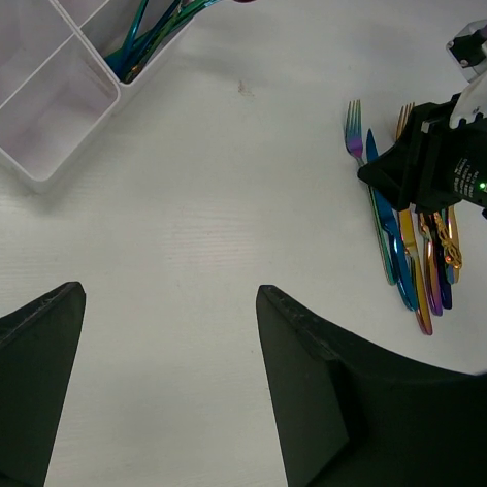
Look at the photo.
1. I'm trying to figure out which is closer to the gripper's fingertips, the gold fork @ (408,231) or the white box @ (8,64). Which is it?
The white box.
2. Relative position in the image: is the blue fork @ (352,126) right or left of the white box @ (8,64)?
Right.
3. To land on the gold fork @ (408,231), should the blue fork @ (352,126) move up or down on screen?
Down.
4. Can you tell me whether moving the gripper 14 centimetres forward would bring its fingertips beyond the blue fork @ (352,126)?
No.
